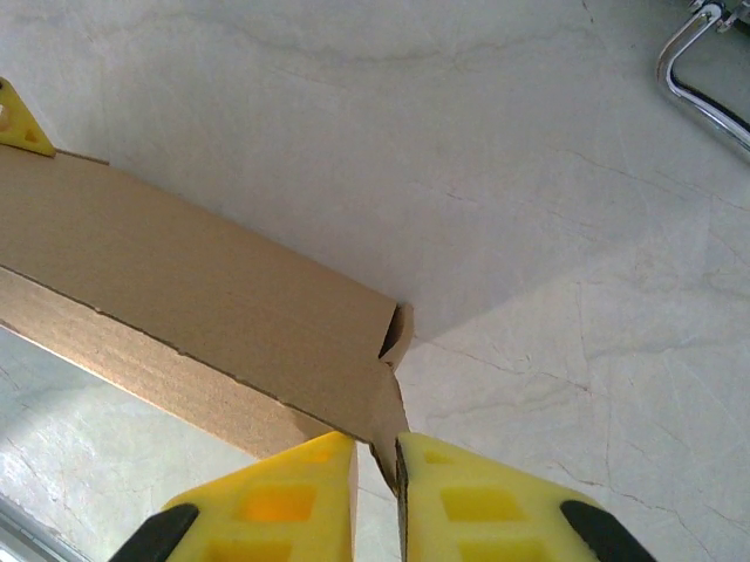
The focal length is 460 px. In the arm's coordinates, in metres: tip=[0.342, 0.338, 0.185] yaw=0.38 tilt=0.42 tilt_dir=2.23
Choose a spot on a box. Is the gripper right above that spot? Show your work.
Box: at (249, 340)
Going straight down, the gripper lands at: (411, 330)
Error right in the image: about -0.038 m
Error up in the image: about 0.018 m (measured in the arm's xy plane; from this camera angle, the point appears below the landing spot)
Image right, in the arm's axes = (cos(yaw), sin(yaw)) = (cos(0.38), sin(0.38)) = (0.929, 0.371)
Image up, in the arm's axes = (-sin(yaw), cos(yaw)) = (-0.371, 0.929)
Move = error right * image right + error up * image up = -0.038 * (0.929, 0.371) + 0.018 * (-0.371, 0.929) = (-0.042, 0.003) m
Target = tip + move = (0.342, 0.338) + (-0.042, 0.003) = (0.300, 0.341) m
Length of the move = sqrt((-0.042)^2 + 0.003^2) = 0.042 m
Lined up (within 0.02 m)? 0.042 >= 0.02, so no
